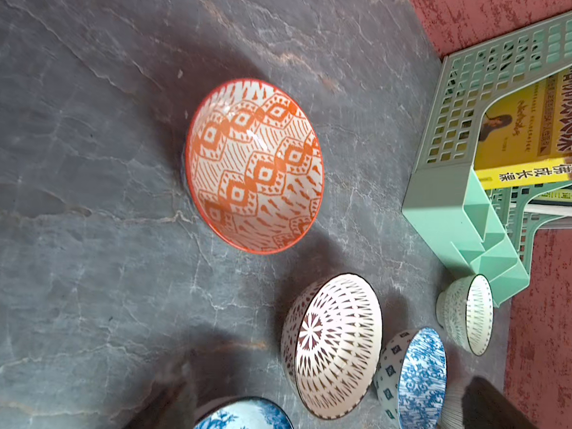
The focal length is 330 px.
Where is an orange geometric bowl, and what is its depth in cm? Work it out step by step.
Position in the image: (254, 161)
Opposite edges: (187, 181), (320, 151)
Size in pixels = sqrt((320 - 187)^2 + (181 - 151)^2) = 136 px
Actual size: about 10.7 cm
Depth = focal length * actual size / size in pixels = 330 * 10.7 / 136 = 26.0 cm
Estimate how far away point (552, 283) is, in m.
0.84
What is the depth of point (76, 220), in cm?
20.0
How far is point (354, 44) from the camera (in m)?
0.41
